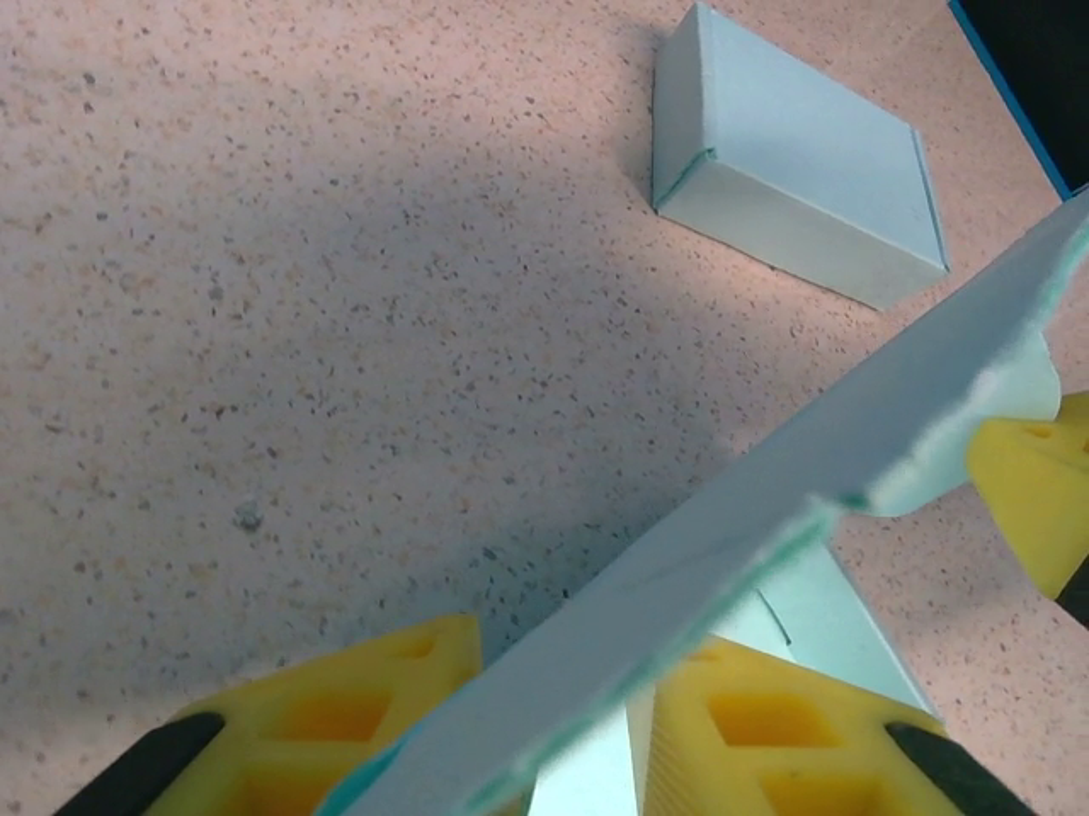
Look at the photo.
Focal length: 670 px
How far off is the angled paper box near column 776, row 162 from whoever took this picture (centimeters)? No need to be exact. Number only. 29
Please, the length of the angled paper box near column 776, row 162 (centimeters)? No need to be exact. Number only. 17
